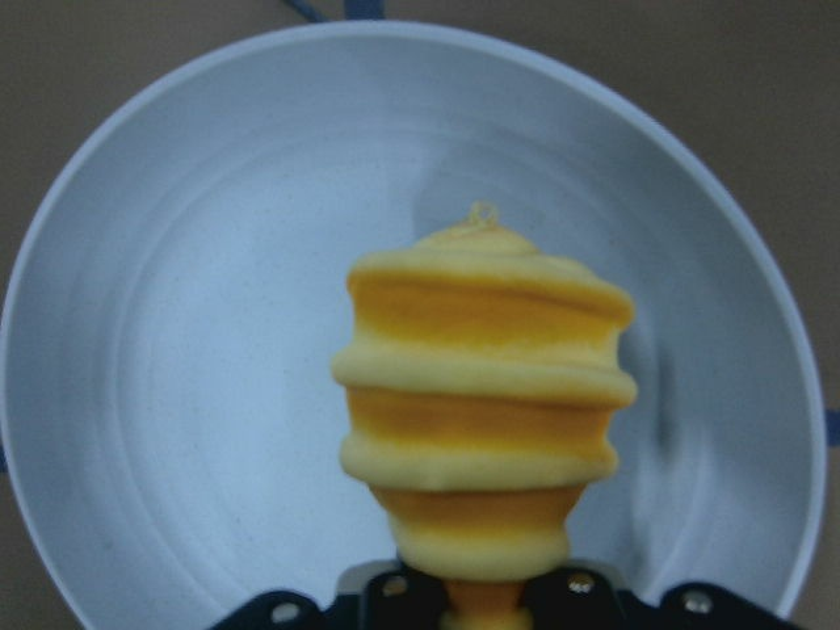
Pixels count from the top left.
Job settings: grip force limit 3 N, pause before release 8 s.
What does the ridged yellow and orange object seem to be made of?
Soft foam or rubber, by its look
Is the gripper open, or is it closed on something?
It looks closed on the narrow end of the yellow and orange ridged object.
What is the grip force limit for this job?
The grip force limit is 3 N.
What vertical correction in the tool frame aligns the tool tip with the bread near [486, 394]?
1.9 in up in the tool frame.
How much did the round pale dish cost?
Can't tell from the photo
